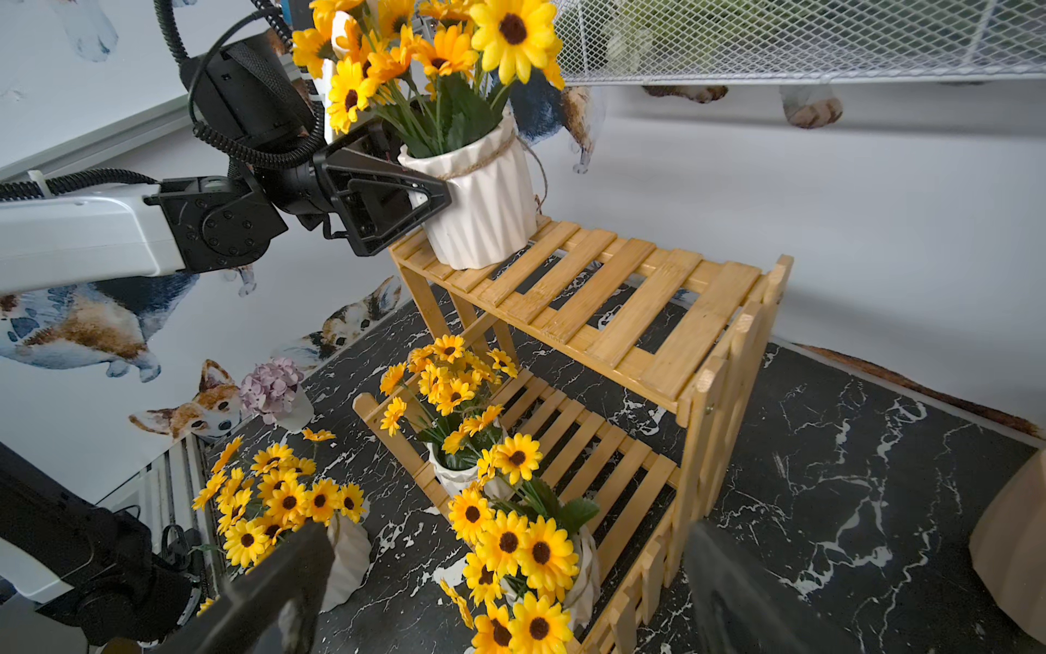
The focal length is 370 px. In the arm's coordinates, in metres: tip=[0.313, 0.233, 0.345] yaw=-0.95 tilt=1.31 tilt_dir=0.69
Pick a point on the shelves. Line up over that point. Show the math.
Shelves: pixel (652, 307)
Going straight down, the gripper lands: below the picture
Offset right in the picture ≈ 0.070 m
Offset up in the picture ≈ 0.124 m
Picture right, in the arm's axes = (cos(yaw), sin(yaw)) = (cos(-0.95), sin(-0.95)) = (0.582, -0.813)
Picture up, in the arm's axes = (-sin(yaw), cos(yaw)) = (0.813, 0.582)
Move = offset right · picture right + offset up · picture up = 0.070 · (0.582, -0.813) + 0.124 · (0.813, 0.582) = (0.142, 0.015) m
Target = tip + move = (0.313, 0.233) + (0.142, 0.015) = (0.455, 0.248) m
Distance to move = √(0.142² + 0.015²) = 0.143 m
Lined up already (within 0.02 m)? 0.143 ≥ 0.02, so no
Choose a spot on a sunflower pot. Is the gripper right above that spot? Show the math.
Sunflower pot: pixel (480, 211)
Going straight down, the gripper lands: below the picture
Offset right in the picture ≈ -0.024 m
Offset up in the picture ≈ 0.203 m
Picture right, in the arm's axes = (cos(yaw), sin(yaw)) = (cos(-0.95), sin(-0.95)) = (0.582, -0.813)
Picture up, in the arm's axes = (-sin(yaw), cos(yaw)) = (0.813, 0.582)
Move = offset right · picture right + offset up · picture up = -0.024 · (0.582, -0.813) + 0.203 · (0.813, 0.582) = (0.151, 0.138) m
Target = tip + move = (0.313, 0.233) + (0.151, 0.138) = (0.464, 0.371) m
Distance to move = √(0.151² + 0.138²) = 0.205 m
Lined up (within 0.02 m)? 0.205 ≥ 0.02, so no
